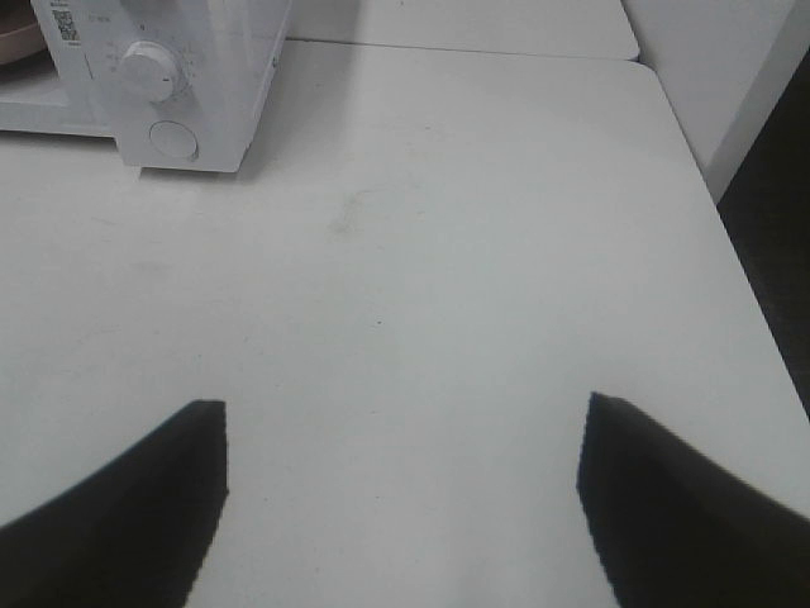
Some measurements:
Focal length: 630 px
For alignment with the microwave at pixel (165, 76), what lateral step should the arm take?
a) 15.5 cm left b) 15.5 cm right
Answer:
a)
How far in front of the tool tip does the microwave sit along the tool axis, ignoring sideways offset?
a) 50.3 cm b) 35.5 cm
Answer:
b)
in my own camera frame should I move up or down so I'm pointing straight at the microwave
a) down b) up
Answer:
b)
